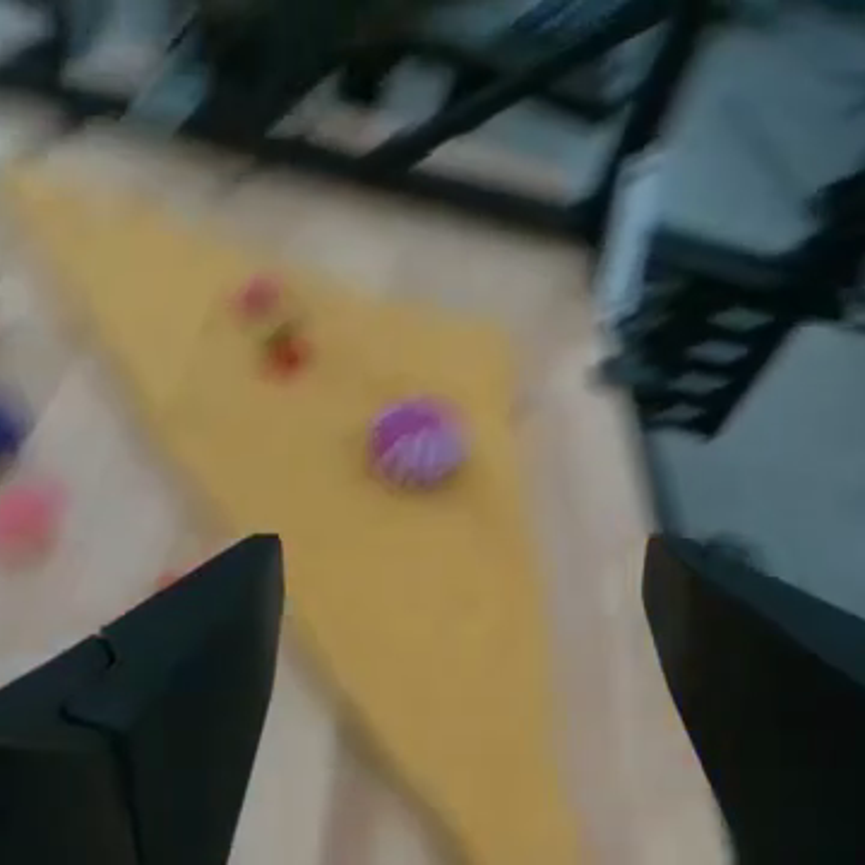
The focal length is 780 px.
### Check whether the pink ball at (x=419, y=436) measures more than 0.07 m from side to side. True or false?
false

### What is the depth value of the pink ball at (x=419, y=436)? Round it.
Depth: 0.44 m.

